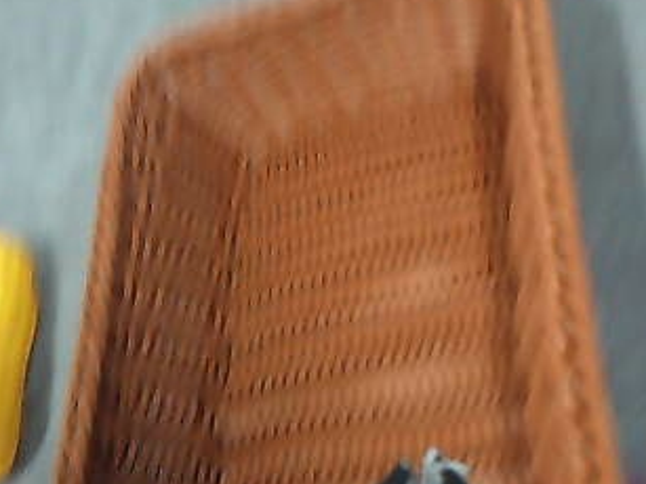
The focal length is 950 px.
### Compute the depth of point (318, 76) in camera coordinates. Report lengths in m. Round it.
About 0.44 m.

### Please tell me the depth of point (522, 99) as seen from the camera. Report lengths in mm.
I'd say 343 mm.

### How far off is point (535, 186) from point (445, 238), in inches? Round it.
Roughly 3 in.

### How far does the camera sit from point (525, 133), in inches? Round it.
I'd say 13 in.

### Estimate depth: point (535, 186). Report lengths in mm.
It's roughly 318 mm from the lens.

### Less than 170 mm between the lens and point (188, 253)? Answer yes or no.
no

